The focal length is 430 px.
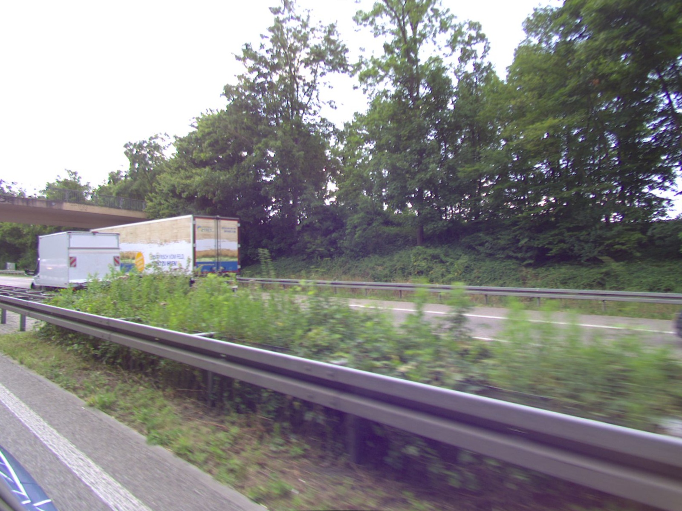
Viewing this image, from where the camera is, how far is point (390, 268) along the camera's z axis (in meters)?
23.2

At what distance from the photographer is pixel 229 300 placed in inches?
260

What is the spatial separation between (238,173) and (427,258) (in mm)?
15893

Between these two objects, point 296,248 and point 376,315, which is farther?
point 296,248

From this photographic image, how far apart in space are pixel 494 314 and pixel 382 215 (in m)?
17.8

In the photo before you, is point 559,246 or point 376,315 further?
point 559,246

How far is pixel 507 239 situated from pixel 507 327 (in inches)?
414

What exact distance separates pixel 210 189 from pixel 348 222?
9.90 metres

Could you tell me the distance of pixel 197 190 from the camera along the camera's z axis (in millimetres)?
32874

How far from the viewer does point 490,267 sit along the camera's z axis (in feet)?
65.3

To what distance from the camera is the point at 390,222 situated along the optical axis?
102ft

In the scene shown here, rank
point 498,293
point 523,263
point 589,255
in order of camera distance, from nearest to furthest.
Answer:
point 498,293 < point 589,255 < point 523,263

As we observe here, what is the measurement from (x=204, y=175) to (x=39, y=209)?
12917mm

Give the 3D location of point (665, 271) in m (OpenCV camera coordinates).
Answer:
(12.10, 0.59, 15.74)

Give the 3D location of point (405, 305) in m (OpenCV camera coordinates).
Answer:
(2.56, 1.94, 16.87)

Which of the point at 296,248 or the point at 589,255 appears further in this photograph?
the point at 296,248

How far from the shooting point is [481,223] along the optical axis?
25558 mm

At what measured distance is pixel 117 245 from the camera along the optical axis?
18130 millimetres

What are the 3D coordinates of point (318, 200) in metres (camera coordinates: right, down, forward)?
(-1.57, -3.71, 29.58)

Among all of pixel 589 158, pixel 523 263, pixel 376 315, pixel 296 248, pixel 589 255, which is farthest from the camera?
pixel 296 248

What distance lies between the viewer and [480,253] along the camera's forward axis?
71.4 ft

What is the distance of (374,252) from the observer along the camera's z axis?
86.1 feet

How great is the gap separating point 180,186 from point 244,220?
13990 millimetres
